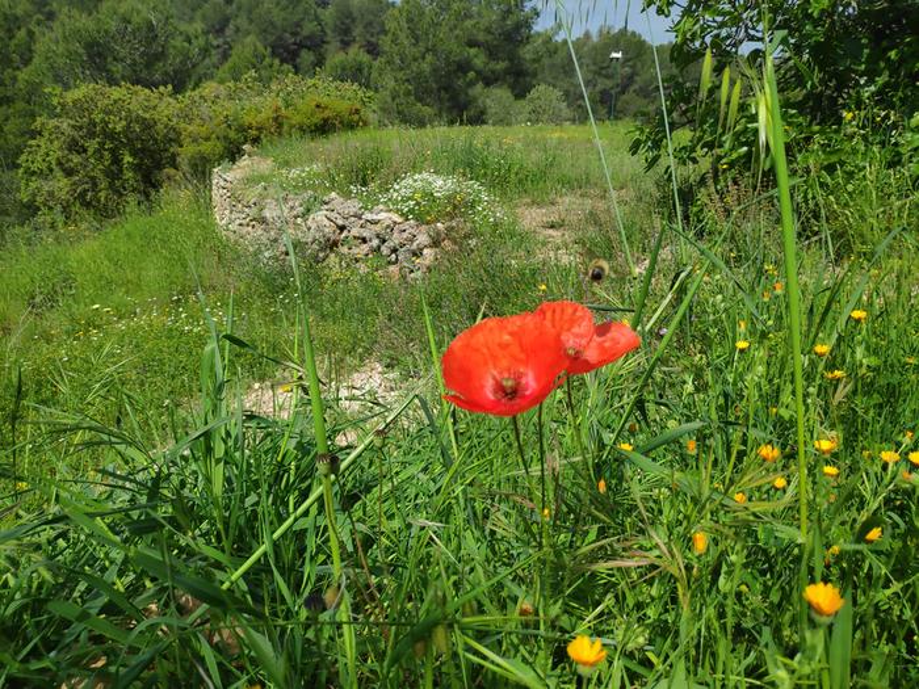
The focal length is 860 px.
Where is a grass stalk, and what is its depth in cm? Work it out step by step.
Location: (789, 276)
Edge pixels: (769, 51), (805, 540)
Size in pixels = √((805 − 769)² + (540 − 51)²) = 490 px
Physical size ≈ 38.0 cm
Depth = focal length × physical size ÷ size in pixels = 860 × 38.0 ÷ 490 = 66.7 cm
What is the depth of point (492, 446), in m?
0.954
